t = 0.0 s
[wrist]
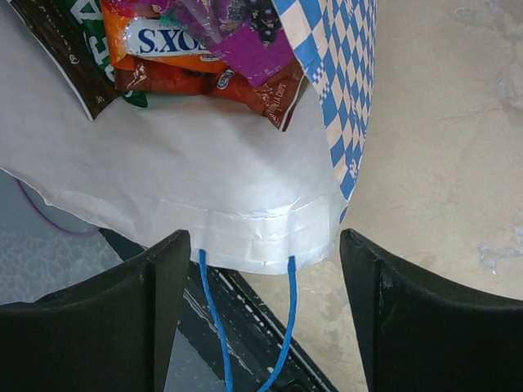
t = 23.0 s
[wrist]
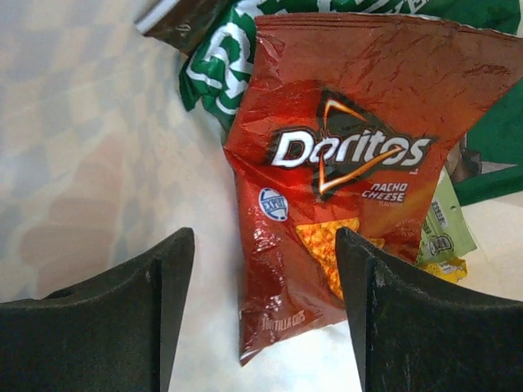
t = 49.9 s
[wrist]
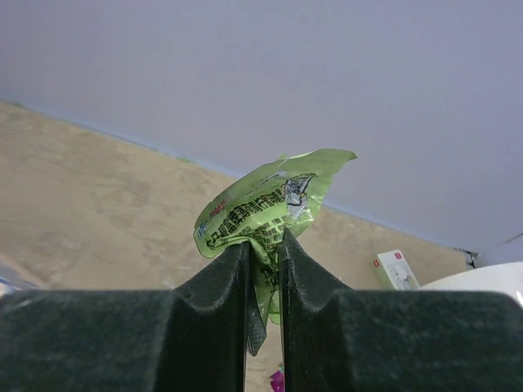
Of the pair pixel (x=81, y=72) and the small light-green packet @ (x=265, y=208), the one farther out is pixel (x=81, y=72).
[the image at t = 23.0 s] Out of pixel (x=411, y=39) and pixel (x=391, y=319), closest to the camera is pixel (x=391, y=319).
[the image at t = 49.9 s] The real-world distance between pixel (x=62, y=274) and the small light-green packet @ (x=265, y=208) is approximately 453 mm.
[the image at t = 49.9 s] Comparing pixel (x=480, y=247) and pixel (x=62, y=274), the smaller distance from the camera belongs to pixel (x=62, y=274).
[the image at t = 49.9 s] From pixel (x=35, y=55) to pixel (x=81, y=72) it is 76 mm.
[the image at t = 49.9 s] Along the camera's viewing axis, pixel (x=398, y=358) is 30 mm out.
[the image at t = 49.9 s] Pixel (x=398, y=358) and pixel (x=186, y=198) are 582 mm apart.
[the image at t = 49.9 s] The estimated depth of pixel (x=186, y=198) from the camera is 589 mm.
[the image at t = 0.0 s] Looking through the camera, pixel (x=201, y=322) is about 448 mm away.
